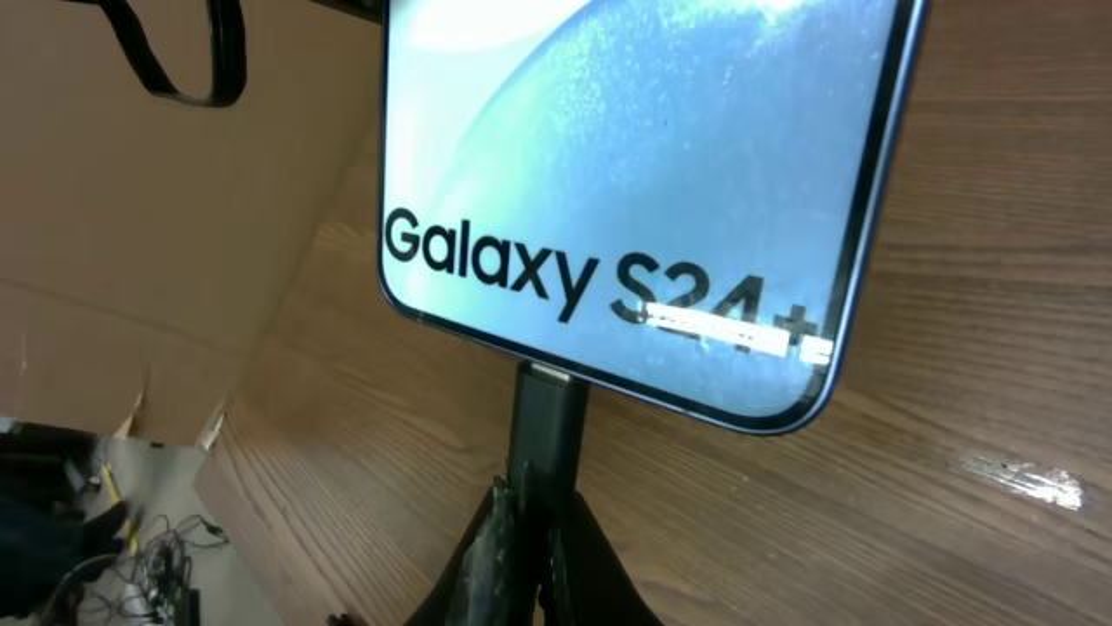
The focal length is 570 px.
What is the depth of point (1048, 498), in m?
0.29
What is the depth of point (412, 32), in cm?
8.4
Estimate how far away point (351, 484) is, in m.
0.60
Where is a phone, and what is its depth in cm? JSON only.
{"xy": [638, 141], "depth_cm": 7.0}
